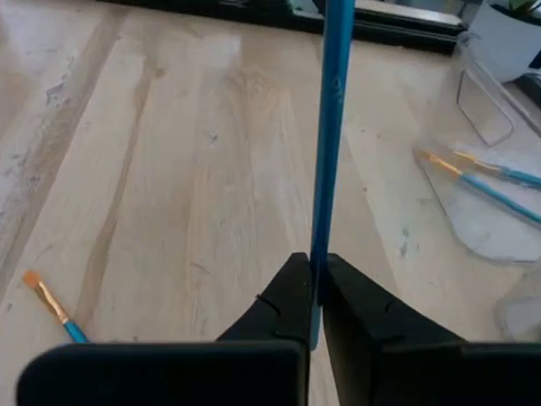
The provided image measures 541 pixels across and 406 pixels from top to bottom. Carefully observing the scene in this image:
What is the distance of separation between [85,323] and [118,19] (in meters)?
0.380

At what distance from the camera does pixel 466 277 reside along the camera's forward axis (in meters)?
0.261

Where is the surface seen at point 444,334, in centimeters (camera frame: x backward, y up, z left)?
(-6.0, -2.2, -2.9)

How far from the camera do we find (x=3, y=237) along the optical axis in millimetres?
222

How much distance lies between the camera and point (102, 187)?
10.26 inches

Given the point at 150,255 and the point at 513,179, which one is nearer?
the point at 150,255

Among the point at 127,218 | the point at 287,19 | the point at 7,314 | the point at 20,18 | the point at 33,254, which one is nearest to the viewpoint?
the point at 7,314

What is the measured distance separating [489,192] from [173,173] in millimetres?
280

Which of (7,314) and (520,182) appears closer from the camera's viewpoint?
(7,314)

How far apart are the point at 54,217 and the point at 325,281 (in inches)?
8.46

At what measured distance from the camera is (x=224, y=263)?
23.6 cm

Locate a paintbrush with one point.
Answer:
[331,134]

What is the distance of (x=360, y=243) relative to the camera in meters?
0.267

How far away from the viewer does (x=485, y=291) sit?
0.839 ft

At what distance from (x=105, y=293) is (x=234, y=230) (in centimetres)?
9.0

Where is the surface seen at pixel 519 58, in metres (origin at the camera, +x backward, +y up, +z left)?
(-0.463, 0.189, -0.324)

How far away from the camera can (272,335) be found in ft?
0.195

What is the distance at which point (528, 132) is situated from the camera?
21.7cm
